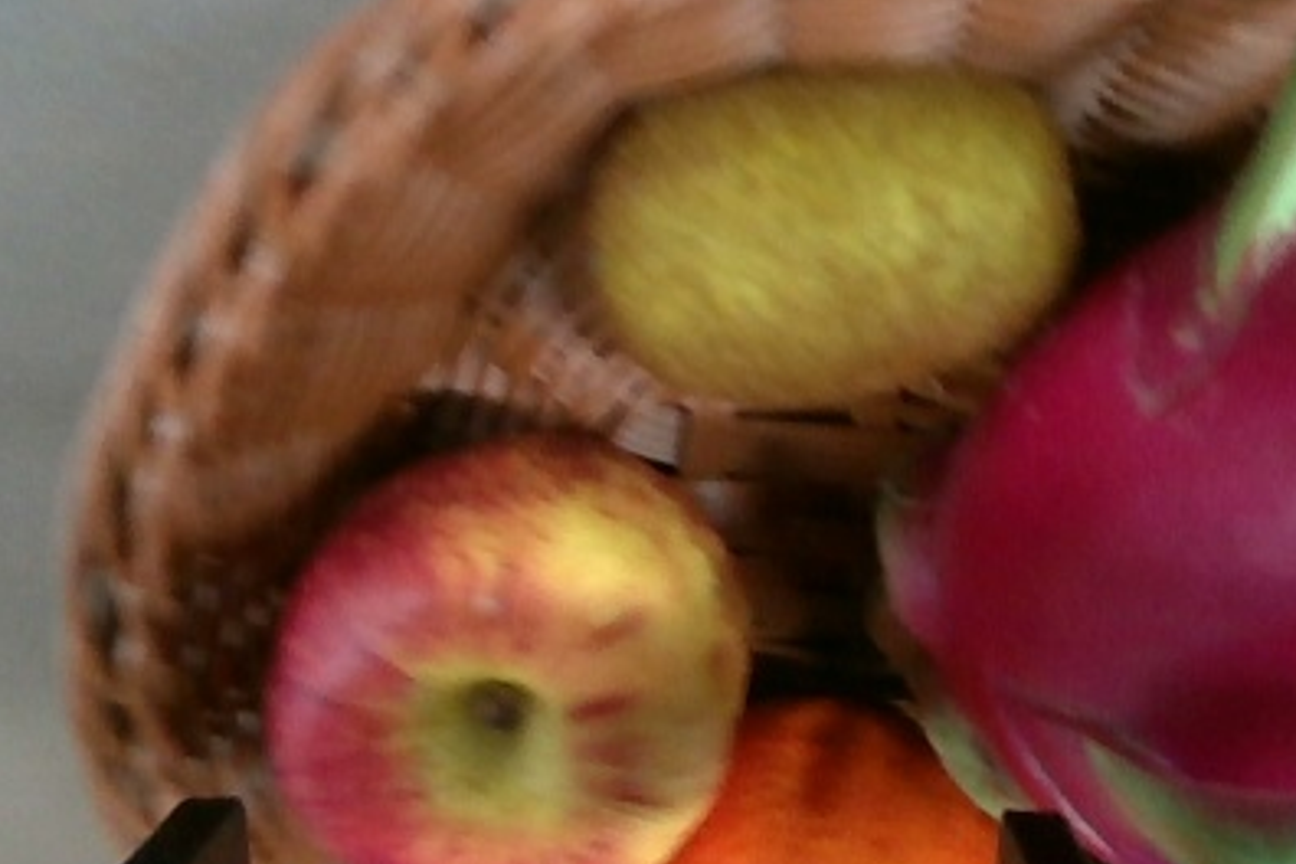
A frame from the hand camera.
If a hook dragged the brown woven basket at pixel (361, 299) horizontally until it reached the nearer side edge of the picture, would it move left or right?
Answer: Left.
Which edge should a side-to-side scan start from, right or left, if the yellow knobbly fruit at pixel (813, 240) is meant to come ahead of the apple?
Answer: Right.
If the apple's image x-coordinate (increasing rightward) were mistakenly reported using the yellow knobbly fruit at pixel (813, 240)'s, would the value be too large or too small?
Answer: Too large.
